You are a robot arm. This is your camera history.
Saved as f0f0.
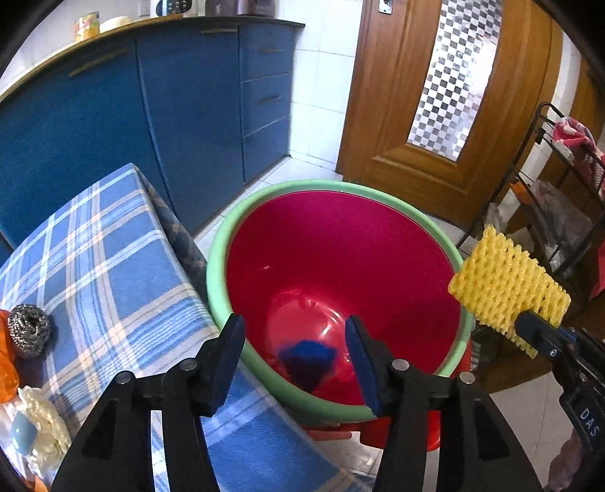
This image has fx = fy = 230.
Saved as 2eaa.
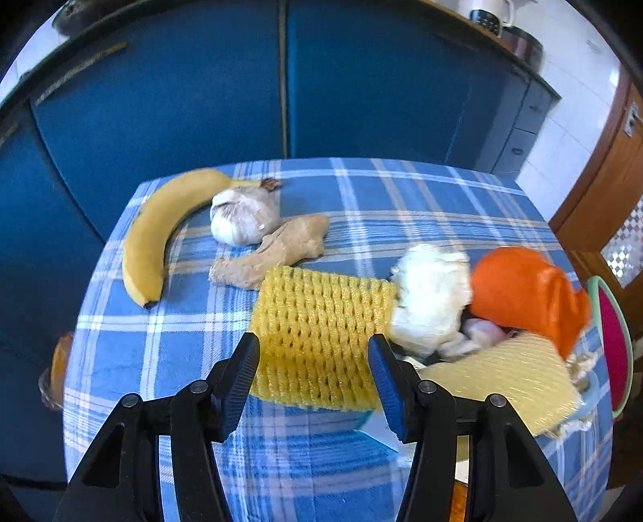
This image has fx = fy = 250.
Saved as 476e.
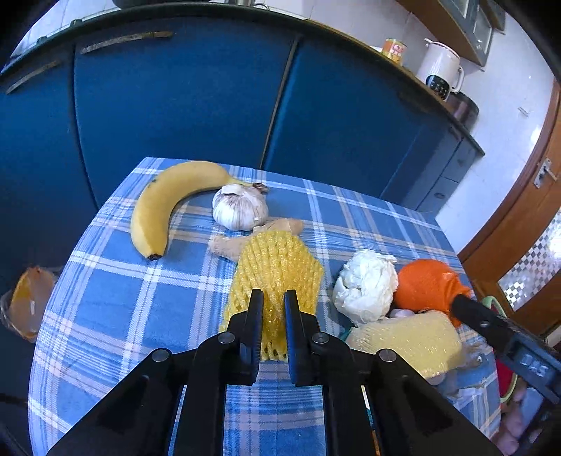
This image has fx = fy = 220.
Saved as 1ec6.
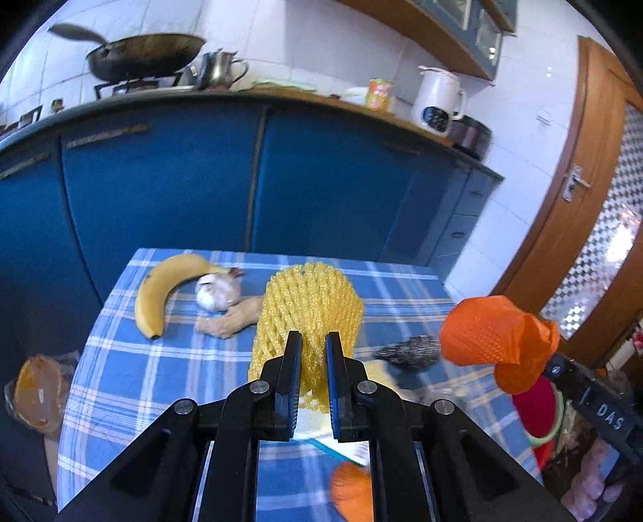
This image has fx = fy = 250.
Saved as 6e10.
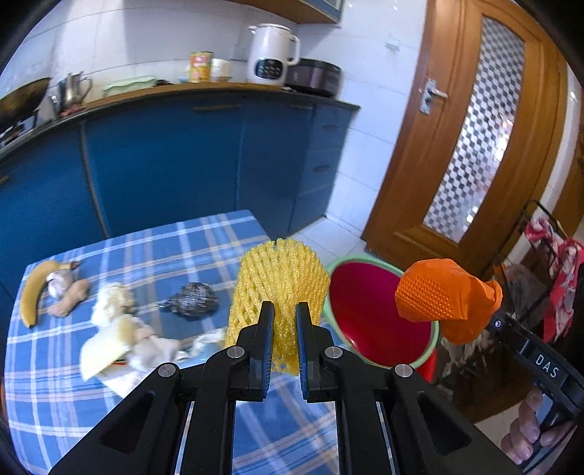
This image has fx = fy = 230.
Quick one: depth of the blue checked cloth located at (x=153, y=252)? Around 33.5 centimetres
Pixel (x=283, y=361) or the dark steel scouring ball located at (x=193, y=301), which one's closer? Pixel (x=283, y=361)
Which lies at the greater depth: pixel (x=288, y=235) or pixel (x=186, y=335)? Pixel (x=288, y=235)
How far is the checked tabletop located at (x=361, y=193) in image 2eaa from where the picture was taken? Around 22.3 centimetres
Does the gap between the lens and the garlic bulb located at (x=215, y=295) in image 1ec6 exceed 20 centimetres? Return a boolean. True
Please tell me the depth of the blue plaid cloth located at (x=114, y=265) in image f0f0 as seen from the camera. Around 14.9 centimetres
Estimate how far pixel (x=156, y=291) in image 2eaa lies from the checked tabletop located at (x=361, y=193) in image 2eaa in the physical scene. Around 19.4 centimetres
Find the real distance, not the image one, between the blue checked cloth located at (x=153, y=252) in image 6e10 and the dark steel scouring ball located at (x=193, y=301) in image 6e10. Around 15.7 centimetres
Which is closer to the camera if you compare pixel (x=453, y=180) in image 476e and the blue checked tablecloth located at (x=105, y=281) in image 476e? The blue checked tablecloth located at (x=105, y=281) in image 476e
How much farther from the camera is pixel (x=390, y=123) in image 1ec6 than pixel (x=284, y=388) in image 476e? 36.0 centimetres
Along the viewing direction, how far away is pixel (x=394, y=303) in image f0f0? Around 30.3 centimetres
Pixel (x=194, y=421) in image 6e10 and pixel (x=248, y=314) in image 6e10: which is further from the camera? Pixel (x=248, y=314) in image 6e10
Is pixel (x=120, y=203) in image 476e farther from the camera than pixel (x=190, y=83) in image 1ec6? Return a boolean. False
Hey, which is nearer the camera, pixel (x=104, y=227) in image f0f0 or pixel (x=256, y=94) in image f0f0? Pixel (x=104, y=227) in image f0f0
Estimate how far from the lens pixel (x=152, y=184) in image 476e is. Around 17.9 centimetres
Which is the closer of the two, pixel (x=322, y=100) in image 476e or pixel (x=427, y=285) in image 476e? Pixel (x=427, y=285) in image 476e
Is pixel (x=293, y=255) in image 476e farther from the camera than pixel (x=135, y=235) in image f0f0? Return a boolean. False
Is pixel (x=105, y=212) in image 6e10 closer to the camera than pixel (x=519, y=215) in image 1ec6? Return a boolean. True
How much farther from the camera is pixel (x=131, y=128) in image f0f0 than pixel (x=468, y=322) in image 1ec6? 26.8 centimetres
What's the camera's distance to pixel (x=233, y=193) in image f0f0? Around 96.3 centimetres
